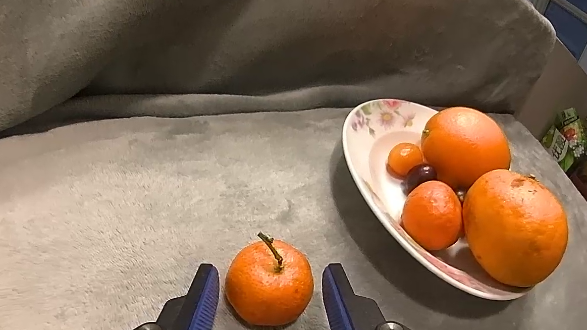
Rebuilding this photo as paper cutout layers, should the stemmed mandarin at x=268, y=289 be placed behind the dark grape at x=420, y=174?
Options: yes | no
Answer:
no
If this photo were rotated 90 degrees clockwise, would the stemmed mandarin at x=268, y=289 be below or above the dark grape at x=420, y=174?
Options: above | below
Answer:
above
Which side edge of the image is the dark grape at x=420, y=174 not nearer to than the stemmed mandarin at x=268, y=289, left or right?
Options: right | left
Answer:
left
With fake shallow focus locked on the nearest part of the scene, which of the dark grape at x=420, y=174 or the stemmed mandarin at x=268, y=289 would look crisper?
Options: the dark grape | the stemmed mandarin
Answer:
the stemmed mandarin
